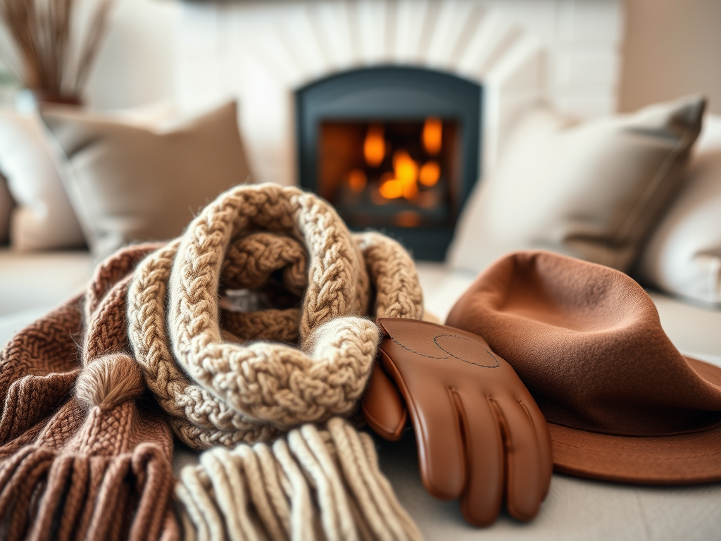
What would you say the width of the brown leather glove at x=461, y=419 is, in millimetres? Best guess: 114 millimetres.
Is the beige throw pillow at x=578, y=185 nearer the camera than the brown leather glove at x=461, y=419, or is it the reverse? The brown leather glove is in front.
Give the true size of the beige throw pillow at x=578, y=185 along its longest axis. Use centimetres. It's 49.5 centimetres long.
